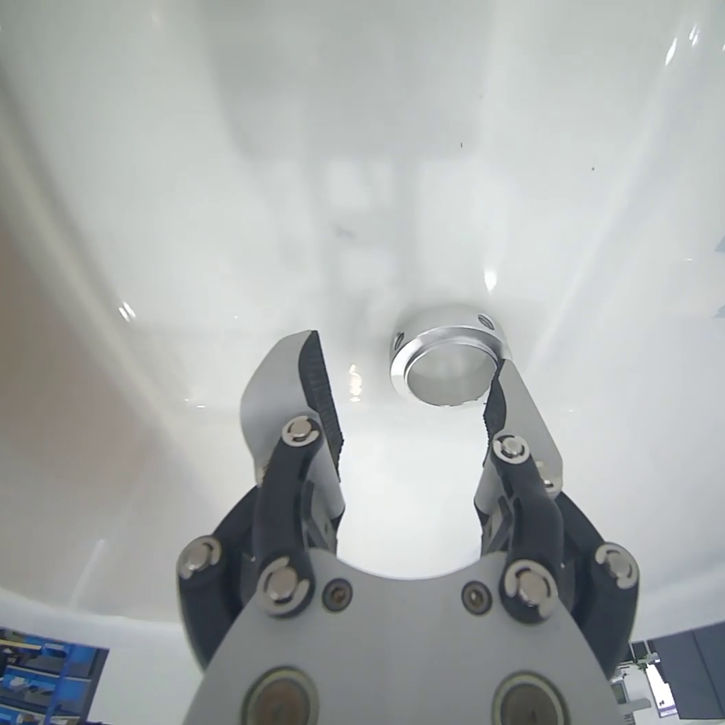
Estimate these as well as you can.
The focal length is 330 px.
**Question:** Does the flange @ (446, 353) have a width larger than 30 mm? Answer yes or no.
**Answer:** Yes.

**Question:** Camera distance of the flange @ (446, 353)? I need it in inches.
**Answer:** 5 in.

